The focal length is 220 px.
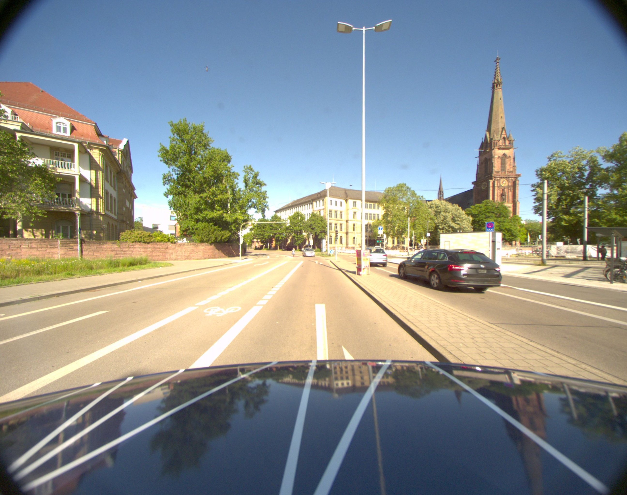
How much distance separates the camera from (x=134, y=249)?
2309 centimetres

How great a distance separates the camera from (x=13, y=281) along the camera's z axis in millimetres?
10069

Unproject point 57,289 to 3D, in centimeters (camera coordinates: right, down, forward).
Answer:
(-1068, 166, 914)

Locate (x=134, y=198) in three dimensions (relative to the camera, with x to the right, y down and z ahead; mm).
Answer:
(-49286, -14143, 60230)

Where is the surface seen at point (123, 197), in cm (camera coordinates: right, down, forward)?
(-3498, -952, 4022)

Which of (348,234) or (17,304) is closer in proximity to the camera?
(17,304)

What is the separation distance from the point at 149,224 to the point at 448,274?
298 feet

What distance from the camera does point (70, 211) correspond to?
2628cm

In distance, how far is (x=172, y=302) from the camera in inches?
284

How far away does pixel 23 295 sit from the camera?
805 cm

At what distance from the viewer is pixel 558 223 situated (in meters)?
41.4

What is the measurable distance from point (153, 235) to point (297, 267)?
18.5 metres

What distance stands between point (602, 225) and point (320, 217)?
56.2 m

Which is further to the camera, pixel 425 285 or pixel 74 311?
pixel 425 285

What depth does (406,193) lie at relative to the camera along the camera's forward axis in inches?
2520

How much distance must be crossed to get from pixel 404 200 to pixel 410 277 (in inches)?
2373

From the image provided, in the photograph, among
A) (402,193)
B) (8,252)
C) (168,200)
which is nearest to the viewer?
(8,252)

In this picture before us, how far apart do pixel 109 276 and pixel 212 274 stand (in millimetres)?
5489

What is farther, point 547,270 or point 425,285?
point 547,270

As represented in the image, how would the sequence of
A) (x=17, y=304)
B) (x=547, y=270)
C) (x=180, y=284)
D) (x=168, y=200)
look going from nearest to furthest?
(x=17, y=304)
(x=180, y=284)
(x=547, y=270)
(x=168, y=200)

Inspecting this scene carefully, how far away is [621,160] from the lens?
3764 cm

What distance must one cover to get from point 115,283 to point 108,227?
3143cm

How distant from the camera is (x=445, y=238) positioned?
19718mm
